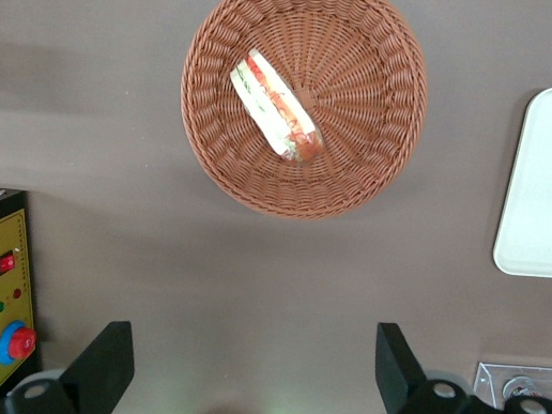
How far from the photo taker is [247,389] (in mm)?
683

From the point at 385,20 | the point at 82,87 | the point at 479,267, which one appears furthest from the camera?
the point at 479,267

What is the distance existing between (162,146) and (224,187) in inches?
4.54

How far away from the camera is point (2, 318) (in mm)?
564

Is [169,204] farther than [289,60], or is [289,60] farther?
[169,204]

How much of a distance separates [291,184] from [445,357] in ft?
1.229

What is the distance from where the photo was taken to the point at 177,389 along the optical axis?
0.688 metres

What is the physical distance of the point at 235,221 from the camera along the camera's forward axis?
23.55 inches

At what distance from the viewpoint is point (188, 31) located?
1.724ft

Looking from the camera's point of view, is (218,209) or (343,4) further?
(218,209)

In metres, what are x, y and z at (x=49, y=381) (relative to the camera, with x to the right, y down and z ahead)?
(-0.060, 0.046, 0.112)

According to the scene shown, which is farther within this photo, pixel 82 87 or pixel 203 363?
pixel 203 363

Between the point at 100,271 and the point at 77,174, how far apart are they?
14.8cm

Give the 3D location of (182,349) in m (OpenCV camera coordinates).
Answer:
(-0.148, 0.225, 0.665)

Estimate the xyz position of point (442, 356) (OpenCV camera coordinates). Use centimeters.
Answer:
(26.2, 23.6, 65.0)

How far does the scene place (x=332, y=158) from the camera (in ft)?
1.821

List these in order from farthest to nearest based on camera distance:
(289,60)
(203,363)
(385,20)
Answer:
(203,363)
(289,60)
(385,20)

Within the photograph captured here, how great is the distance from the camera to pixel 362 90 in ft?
1.733

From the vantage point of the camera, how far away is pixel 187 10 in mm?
518

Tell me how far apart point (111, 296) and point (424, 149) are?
508mm

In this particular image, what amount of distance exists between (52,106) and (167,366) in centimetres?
42.6

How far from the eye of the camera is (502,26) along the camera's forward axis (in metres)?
0.506

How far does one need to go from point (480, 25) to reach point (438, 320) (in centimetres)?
42.2
